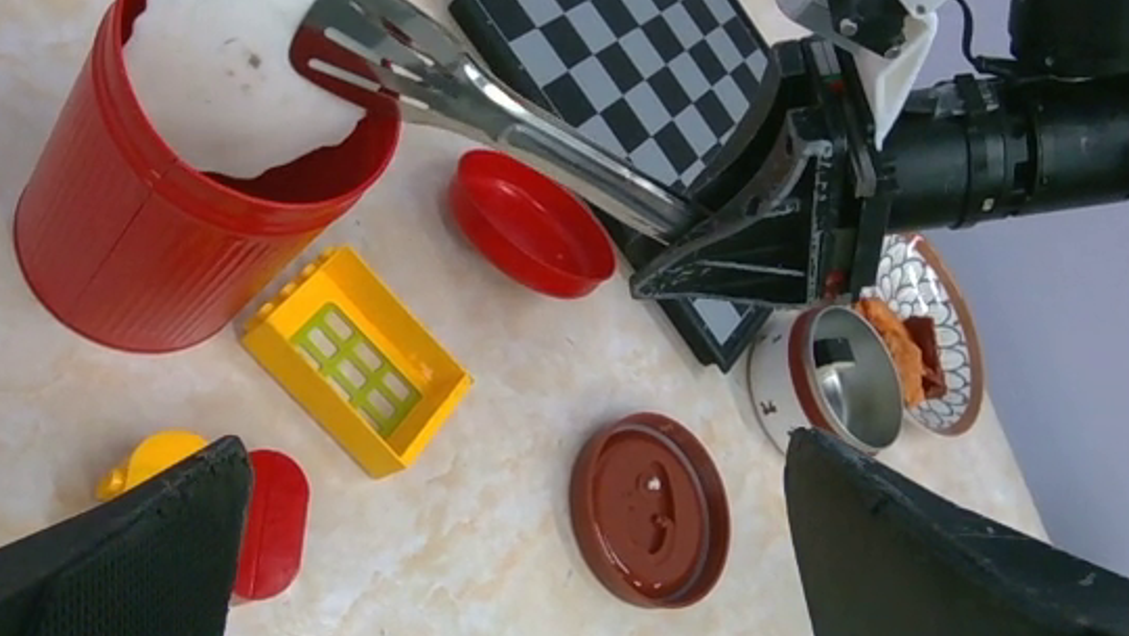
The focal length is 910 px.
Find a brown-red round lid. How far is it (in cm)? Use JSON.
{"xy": [647, 486], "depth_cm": 55.7}
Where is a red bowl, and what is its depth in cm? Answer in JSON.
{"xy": [530, 210], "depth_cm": 57.0}
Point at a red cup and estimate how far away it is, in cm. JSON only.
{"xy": [153, 241], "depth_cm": 31.5}
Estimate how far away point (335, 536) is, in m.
0.431
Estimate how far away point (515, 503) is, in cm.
50.1
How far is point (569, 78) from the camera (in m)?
0.619
